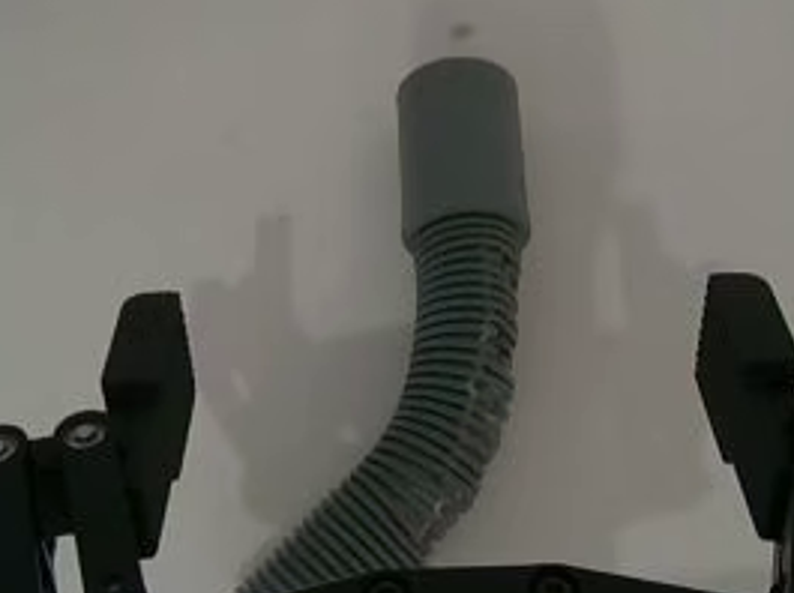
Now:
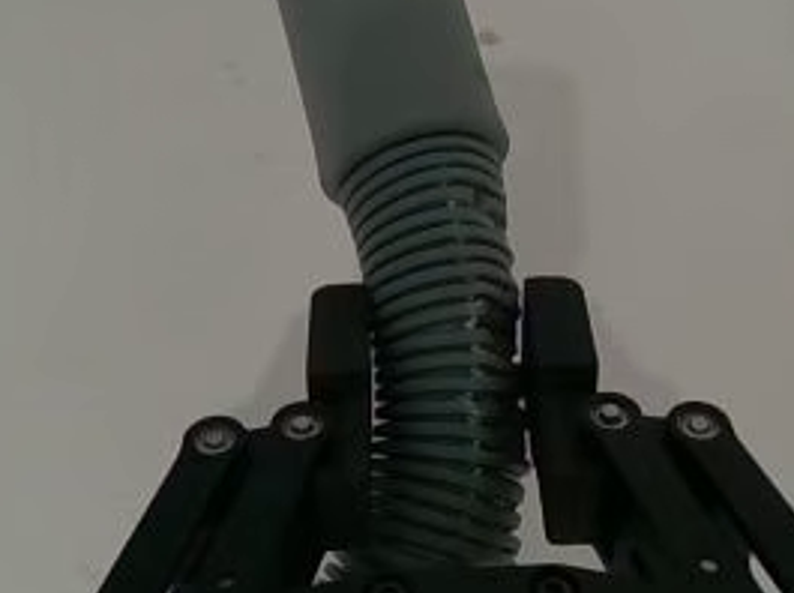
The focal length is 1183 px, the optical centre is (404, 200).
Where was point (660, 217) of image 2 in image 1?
[641, 167]
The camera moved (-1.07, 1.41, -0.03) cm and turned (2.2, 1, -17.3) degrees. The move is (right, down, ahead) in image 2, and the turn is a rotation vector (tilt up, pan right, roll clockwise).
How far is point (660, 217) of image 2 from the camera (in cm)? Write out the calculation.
Match in image 1: (641, 167)
Lens distortion: small
Without the rotation = (641, 167) rotated by (-2.2, -1, 17.3) degrees = (612, 280)
Parallax in y = 280 - 217 = 63 px
Pixels from centre = 280 - 200 = 80 px
Depth = (focal length × move down - pixels from centre × move ahead) / parallax = (1183 × 1.41 - 80 × (-0.03)) / 63 = (1668.03 - (-2.4)) / 63 = 1670.43 / 63 = 26.5 cm
